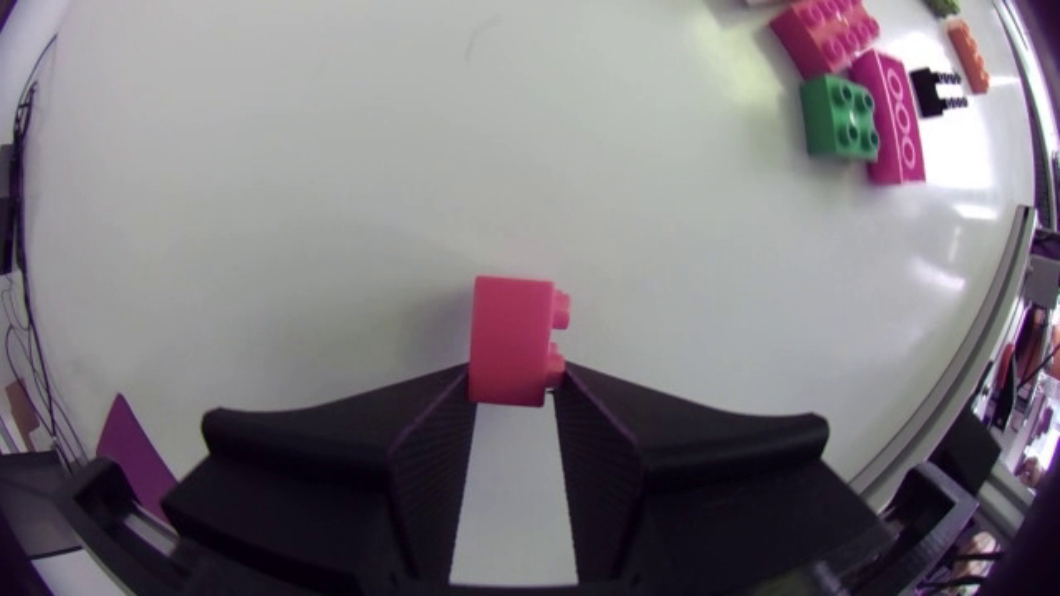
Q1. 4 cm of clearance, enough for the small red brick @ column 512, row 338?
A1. yes

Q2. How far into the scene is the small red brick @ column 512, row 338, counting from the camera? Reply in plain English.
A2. The small red brick @ column 512, row 338 has a depth from the camera of 9.8 cm.

